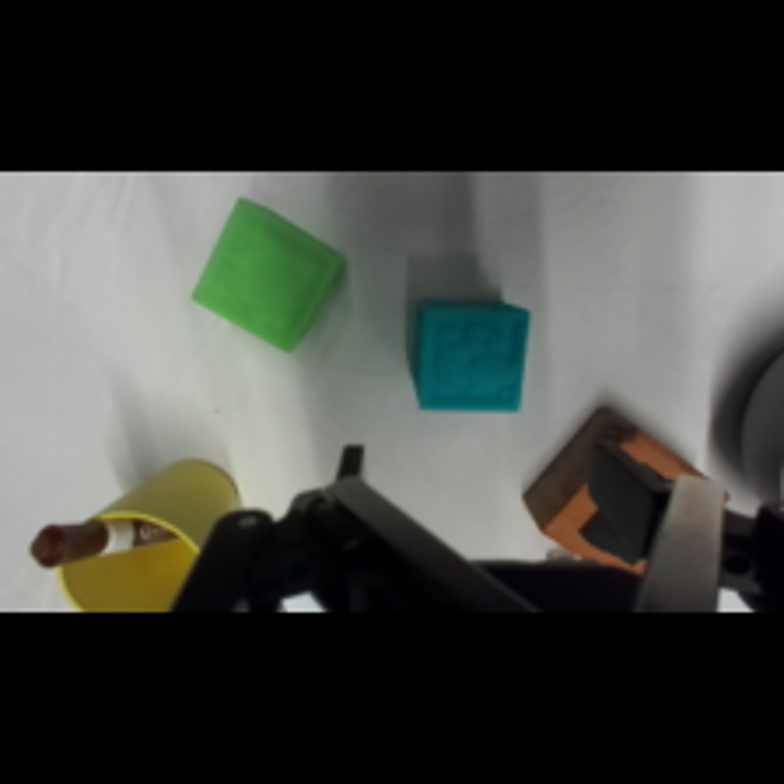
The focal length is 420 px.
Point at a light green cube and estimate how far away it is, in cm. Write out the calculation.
Position in the image: (271, 278)
Edges: (217, 248), (321, 305)
Span in pixels = √((321 − 217)² + (305 − 248)²) = 119 px
Actual span ≈ 5.7 cm
Distance from the camera = focal length × actual span ÷ span in pixels = 420 × 5.7 ÷ 119 = 20.1 cm
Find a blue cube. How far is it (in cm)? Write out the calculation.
Position in the image: (470, 358)
Edges: (419, 355), (524, 360)
Span in pixels = √((524 − 419)² + (360 − 355)²) = 105 px
Actual span ≈ 5.6 cm
Distance from the camera = focal length × actual span ÷ span in pixels = 420 × 5.6 ÷ 105 = 22.4 cm
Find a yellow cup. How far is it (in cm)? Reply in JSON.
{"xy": [187, 498], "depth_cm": 24.4}
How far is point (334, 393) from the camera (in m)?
0.281
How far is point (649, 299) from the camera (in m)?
0.268
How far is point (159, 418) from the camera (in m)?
0.283
